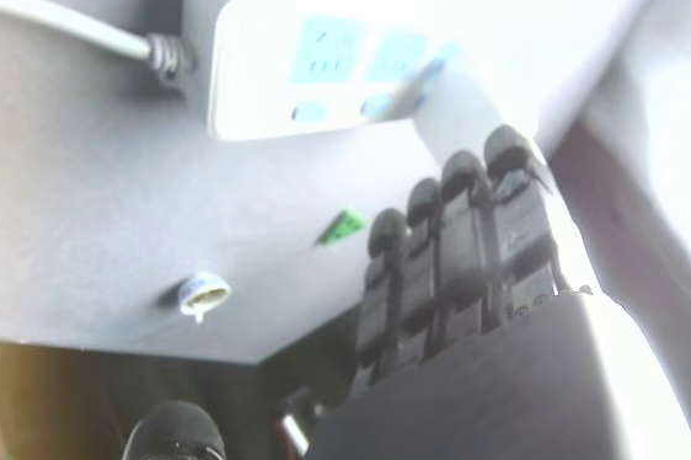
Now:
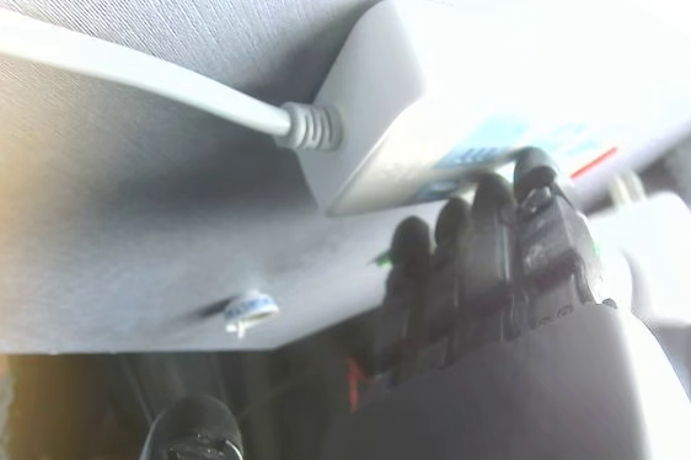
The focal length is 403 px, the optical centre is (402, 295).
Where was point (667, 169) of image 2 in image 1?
[585, 128]
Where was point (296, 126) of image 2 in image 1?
[154, 49]
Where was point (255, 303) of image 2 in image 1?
[204, 281]
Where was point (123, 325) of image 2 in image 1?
[83, 310]
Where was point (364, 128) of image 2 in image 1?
[205, 40]
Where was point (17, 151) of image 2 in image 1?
out of view
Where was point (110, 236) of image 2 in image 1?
[43, 190]
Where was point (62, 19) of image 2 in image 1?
out of view
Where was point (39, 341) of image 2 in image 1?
[5, 323]
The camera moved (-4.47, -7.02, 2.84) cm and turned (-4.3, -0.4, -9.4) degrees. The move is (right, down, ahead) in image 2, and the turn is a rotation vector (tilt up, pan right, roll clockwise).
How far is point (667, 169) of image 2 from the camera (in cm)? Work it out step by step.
Match in image 1: (585, 128)
Lens distortion: small
With the camera's turn undone = (585, 128) rotated by (4.3, 0.4, 9.4) degrees = (623, 125)
Disparity in x = 623 - 667 = -44 px
Pixels from centre = 623 - 402 = 221 px
Depth = (focal length * move right - pixels from centre * move ahead) / disparity = (403 * (-4.47) - 221 * 2.84) / (-44) = (-1801.41 - 627.64) / (-44) = -2429.05 / (-44) = 55.2 cm
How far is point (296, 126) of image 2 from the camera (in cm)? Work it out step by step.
Match in image 1: (154, 49)
Lens distortion: small
With the camera's turn undone = (154, 49) rotated by (4.3, 0.4, 9.4) degrees = (193, -33)
Disparity in y = -33 - 126 = -159 px
Pixels from centre = -33 - 295 = -328 px
Depth = (focal length * move down - pixels from centre * move ahead) / disparity = (403 * (-7.02) - (-328) * 2.84) / (-159) = (-2829.06 - (-931.52)) / (-159) = -1897.54 / (-159) = 11.9 cm
